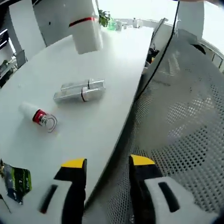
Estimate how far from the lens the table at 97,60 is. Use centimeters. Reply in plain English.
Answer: The camera is separated from the table at 97,60 by 36.1 centimeters.
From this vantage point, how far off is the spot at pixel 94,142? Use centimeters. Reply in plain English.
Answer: Relative to the camera, the spot at pixel 94,142 sits at a depth of 18.1 centimeters.
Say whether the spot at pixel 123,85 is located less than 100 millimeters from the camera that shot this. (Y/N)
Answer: N
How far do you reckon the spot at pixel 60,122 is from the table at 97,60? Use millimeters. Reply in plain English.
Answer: From the spot at pixel 60,122 to the table at 97,60 it is 284 millimeters.
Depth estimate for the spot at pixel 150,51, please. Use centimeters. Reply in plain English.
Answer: The spot at pixel 150,51 sits 55.4 centimeters from the camera.
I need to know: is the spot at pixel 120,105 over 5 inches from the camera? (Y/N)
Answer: Y
